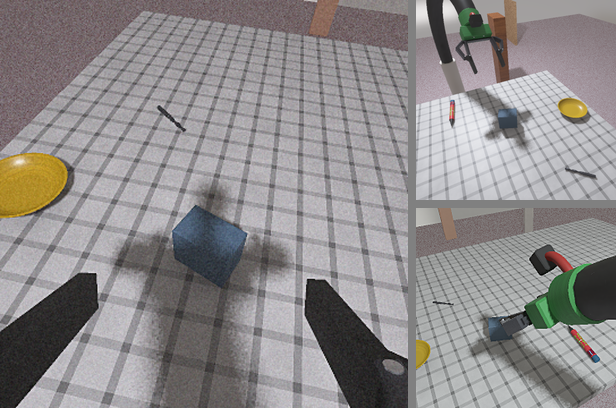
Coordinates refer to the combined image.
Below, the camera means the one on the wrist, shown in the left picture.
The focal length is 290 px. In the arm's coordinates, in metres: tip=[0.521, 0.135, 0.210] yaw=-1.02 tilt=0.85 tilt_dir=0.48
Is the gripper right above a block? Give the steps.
Block: pixel (207, 245)
Spot straight below the gripper: (195, 366)
Error right in the picture ~ 0.004 m
Error up in the picture ~ 0.093 m
Picture right, in the arm's axes = (cos(yaw), sin(yaw)) = (cos(-1.02), sin(-1.02)) = (0.523, -0.852)
Picture up, in the arm's axes = (-sin(yaw), cos(yaw)) = (0.852, 0.523)
Move = error right * picture right + error up * picture up = 0.004 * (0.523, -0.852) + 0.093 * (0.852, 0.523) = (0.081, 0.045) m
Goal = tip + move = (0.521, 0.135) + (0.081, 0.045) = (0.602, 0.180) m
Distance to move = sqrt(0.081**2 + 0.045**2) = 0.093 m
Lined up (within 0.02 m)? 0.093 >= 0.02, so no
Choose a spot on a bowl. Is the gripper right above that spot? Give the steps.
Bowl: pixel (17, 185)
Spot straight below the gripper: (195, 366)
Error right in the picture ~ -0.247 m
Error up in the picture ~ 0.196 m
Picture right, in the arm's axes = (cos(yaw), sin(yaw)) = (cos(-1.02), sin(-1.02)) = (0.523, -0.852)
Picture up, in the arm's axes = (-sin(yaw), cos(yaw)) = (0.852, 0.523)
Move = error right * picture right + error up * picture up = -0.247 * (0.523, -0.852) + 0.196 * (0.852, 0.523) = (0.038, 0.313) m
Goal = tip + move = (0.521, 0.135) + (0.038, 0.313) = (0.559, 0.448) m
Distance to move = sqrt(0.038**2 + 0.313**2) = 0.315 m
Lined up (within 0.02 m)? 0.315 >= 0.02, so no
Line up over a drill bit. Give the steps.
Drill bit: pixel (170, 118)
Spot straight below the gripper: (195, 366)
Error right in the picture ~ -0.070 m
Error up in the picture ~ 0.365 m
Picture right, in the arm's axes = (cos(yaw), sin(yaw)) = (cos(-1.02), sin(-1.02)) = (0.523, -0.852)
Picture up, in the arm's axes = (-sin(yaw), cos(yaw)) = (0.852, 0.523)
Move = error right * picture right + error up * picture up = -0.070 * (0.523, -0.852) + 0.365 * (0.852, 0.523) = (0.274, 0.251) m
Goal = tip + move = (0.521, 0.135) + (0.274, 0.251) = (0.795, 0.386) m
Distance to move = sqrt(0.274**2 + 0.251**2) = 0.372 m
Lined up to begin with (within 0.02 m)? 0.372 >= 0.02, so no
